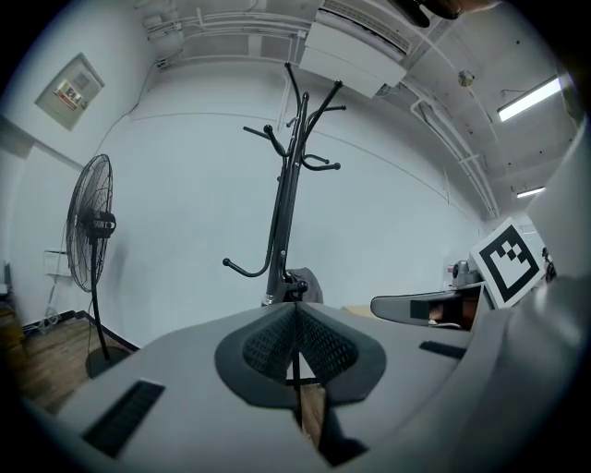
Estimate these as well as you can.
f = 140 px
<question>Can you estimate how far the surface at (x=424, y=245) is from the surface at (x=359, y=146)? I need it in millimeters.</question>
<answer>1360 mm</answer>
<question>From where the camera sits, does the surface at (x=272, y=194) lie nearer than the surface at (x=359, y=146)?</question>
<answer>yes</answer>
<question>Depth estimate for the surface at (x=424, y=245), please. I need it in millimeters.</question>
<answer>1315 mm</answer>
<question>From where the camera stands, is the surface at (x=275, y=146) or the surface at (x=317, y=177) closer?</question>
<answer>the surface at (x=275, y=146)</answer>
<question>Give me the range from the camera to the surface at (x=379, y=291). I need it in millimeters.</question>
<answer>1076 mm</answer>
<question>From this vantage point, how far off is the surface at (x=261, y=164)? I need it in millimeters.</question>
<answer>952 mm</answer>
